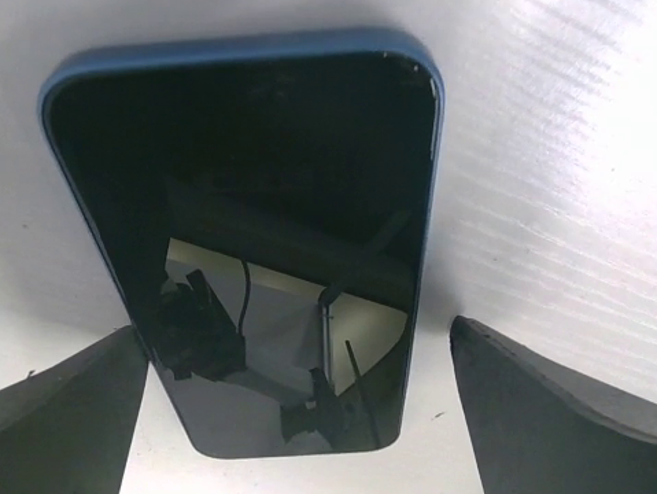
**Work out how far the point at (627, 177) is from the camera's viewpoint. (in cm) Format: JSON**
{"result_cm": 11.7}

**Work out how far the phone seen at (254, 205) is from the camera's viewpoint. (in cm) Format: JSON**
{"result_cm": 11.0}

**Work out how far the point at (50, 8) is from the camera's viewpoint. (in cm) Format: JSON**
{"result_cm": 8.6}

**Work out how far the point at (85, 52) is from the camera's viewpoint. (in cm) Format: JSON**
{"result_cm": 9.1}

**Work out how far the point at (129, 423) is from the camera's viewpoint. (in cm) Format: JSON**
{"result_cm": 12.6}

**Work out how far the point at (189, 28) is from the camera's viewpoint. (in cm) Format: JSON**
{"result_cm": 9.0}

